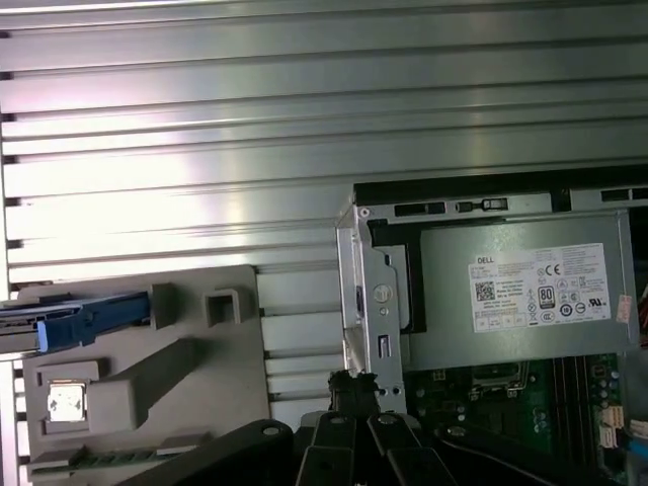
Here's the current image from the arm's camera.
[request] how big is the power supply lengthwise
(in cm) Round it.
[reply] Approx. 12cm.
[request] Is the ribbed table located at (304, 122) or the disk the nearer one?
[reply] The disk.
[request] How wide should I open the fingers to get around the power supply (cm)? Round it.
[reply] Approx. 8cm.
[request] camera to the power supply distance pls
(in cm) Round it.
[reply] Approx. 22cm.
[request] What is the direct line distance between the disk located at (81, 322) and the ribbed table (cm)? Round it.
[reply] Approx. 25cm.
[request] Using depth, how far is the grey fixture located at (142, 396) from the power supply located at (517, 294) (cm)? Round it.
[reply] Approx. 22cm.
